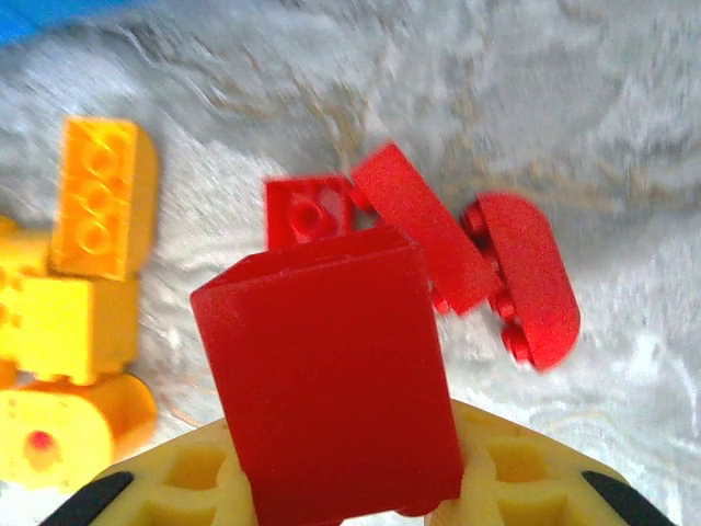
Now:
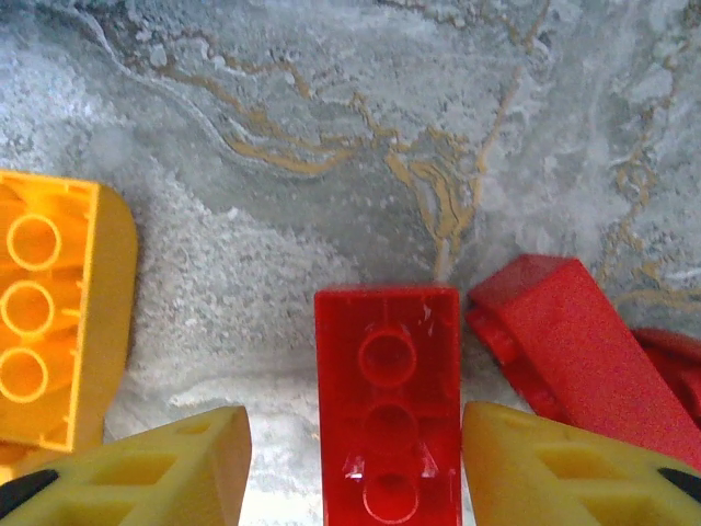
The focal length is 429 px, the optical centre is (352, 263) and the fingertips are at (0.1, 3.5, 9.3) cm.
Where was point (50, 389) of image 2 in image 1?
[110, 246]
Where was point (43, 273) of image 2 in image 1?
[107, 179]
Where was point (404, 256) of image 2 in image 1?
[320, 165]
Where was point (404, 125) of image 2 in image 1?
[317, 83]
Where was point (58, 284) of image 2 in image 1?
[115, 185]
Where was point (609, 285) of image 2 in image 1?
[452, 175]
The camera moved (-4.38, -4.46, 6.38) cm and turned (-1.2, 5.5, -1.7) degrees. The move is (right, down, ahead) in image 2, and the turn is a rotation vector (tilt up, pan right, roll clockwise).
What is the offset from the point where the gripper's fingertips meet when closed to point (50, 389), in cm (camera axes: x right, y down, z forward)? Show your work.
Match in image 1: (110, 246)
Lens distortion: small
With the camera's turn undone = (110, 246) rotated by (1.2, -5.5, 1.7) degrees = (53, 227)
Disparity in y = 227 - 389 = -162 px
Pixels from centre = 227 - 263 = -36 px
Depth = (focal length · move down - pixels from centre · move ahead) / disparity = (429 · (-4.46) - (-36) · 6.38) / (-162) = (-1913.34 - (-229.68)) / (-162) = -1683.66 / (-162) = 10.4 cm
Right of the camera = (x - centre x) · depth / focal length = (50 - 352) · 10.4 / 429 = -7.3 cm
Down from the camera = (y - centre y) · depth / focal length = (389 - 263) · 10.4 / 429 = 3.1 cm
Offset = (right, down, depth) - fingertips = (-7.3, 3.1, 10.4) - (0.1, 3.5, 9.3) = (-7.4, -0.4, 1.1) cm
Would the fingertips close on that exact spot? no
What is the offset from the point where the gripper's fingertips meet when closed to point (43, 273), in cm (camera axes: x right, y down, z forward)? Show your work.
Match in image 1: (107, 179)
Lens distortion: small
With the camera's turn undone = (107, 179) rotated by (1.2, -5.5, 1.7) degrees = (51, 156)
Disparity in y = 156 - 273 = -117 px
Pixels from centre = 156 - 263 = -107 px
Depth = (focal length · move down - pixels from centre · move ahead) / disparity = (429 · (-4.46) - (-107) · 6.38) / (-117) = (-1913.34 - (-682.66)) / (-117) = -1230.68 / (-117) = 10.5 cm
Right of the camera = (x - centre x) · depth / focal length = (43 - 352) · 10.5 / 429 = -7.6 cm
Down from the camera = (y - centre y) · depth / focal length = (273 - 263) · 10.5 / 429 = 0.2 cm
Offset = (right, down, depth) - fingertips = (-7.6, 0.2, 10.5) - (0.1, 3.5, 9.3) = (-7.7, -3.3, 1.2) cm
Would the fingertips close on that exact spot? no
